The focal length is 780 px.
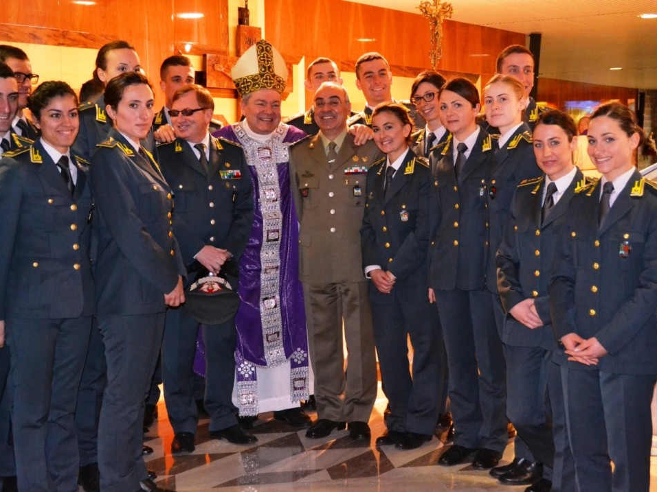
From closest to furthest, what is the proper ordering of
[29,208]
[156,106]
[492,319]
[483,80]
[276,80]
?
[29,208] → [492,319] → [276,80] → [156,106] → [483,80]

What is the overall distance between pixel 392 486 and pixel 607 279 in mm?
1426

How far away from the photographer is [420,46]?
1142cm

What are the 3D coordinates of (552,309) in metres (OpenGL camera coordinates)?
(0.86, -0.24, -2.98)

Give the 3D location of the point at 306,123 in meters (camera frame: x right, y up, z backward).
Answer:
(-0.14, 0.75, -4.81)

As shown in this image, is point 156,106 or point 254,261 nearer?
point 254,261

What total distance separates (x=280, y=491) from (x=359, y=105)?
7252 mm

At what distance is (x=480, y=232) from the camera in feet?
11.9

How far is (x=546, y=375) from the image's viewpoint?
10.6 feet

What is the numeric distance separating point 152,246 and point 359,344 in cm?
138

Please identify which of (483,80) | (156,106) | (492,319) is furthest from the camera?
(483,80)

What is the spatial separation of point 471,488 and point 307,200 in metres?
1.70

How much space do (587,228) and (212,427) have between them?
2340 mm

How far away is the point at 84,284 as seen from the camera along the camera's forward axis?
10.6 ft

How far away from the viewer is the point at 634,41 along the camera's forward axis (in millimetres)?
14394

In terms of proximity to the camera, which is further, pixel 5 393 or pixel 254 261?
pixel 254 261

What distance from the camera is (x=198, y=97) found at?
13.2 feet

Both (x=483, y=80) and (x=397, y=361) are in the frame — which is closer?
(x=397, y=361)

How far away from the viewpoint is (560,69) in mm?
18965

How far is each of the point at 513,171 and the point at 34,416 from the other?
7.46 ft

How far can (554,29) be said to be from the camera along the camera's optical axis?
505 inches

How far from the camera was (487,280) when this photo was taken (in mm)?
3564

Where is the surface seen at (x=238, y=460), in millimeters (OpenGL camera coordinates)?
(-457, -1084, -3945)
